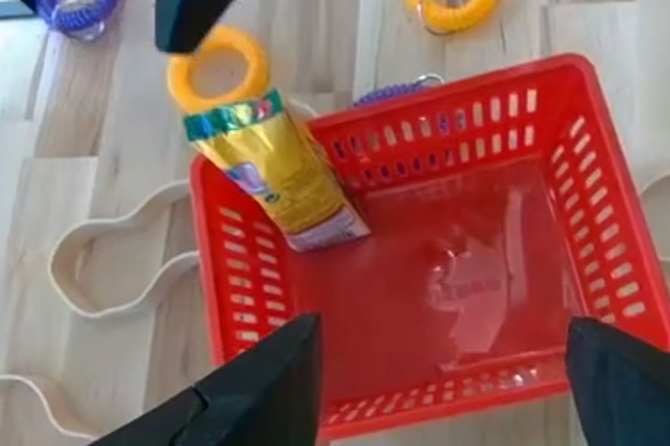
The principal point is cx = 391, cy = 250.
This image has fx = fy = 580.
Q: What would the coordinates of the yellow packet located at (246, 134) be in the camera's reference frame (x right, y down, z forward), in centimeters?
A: -4.8, -3.8, 19.1
